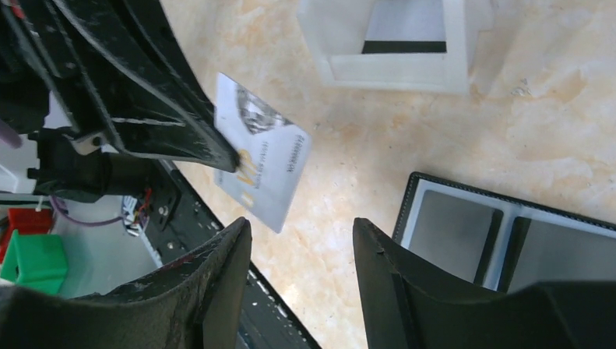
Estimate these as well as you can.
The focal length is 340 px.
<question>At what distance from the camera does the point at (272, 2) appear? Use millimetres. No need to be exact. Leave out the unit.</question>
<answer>386</answer>
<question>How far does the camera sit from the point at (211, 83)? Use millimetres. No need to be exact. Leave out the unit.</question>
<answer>448</answer>
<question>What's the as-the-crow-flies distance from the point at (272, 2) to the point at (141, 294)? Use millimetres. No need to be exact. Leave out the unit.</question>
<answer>387</answer>
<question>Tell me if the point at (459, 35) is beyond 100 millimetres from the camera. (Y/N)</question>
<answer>Y</answer>
